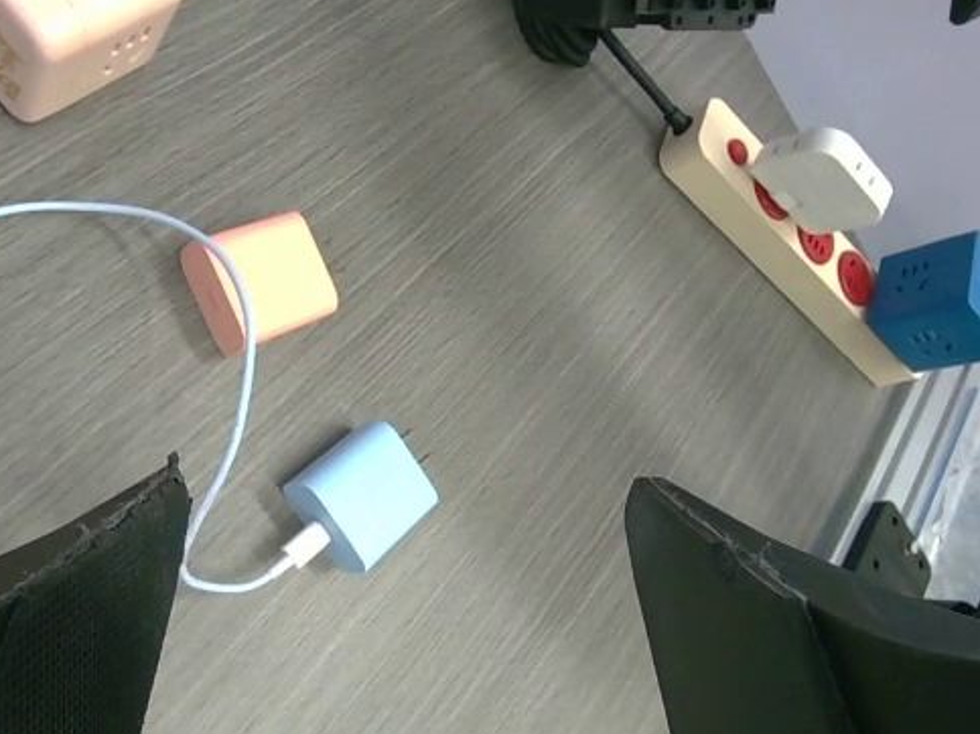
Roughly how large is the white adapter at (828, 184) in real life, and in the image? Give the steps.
Real size ≈ 7.0 cm
Edge pixels: (782, 138), (869, 225)
Size in pixels = √((869 − 782)² + (225 − 138)²) = 123 px
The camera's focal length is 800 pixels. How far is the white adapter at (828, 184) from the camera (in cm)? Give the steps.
Distance from the camera = focal length × real size / size in pixels = 800 × 7.0 / 123 = 45.5 cm
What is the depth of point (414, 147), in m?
0.366
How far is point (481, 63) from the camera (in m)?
0.398
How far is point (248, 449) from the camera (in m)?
0.300
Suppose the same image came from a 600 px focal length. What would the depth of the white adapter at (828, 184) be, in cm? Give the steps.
Distance from the camera = focal length × real size / size in pixels = 600 × 7.0 / 123 = 34.1 cm
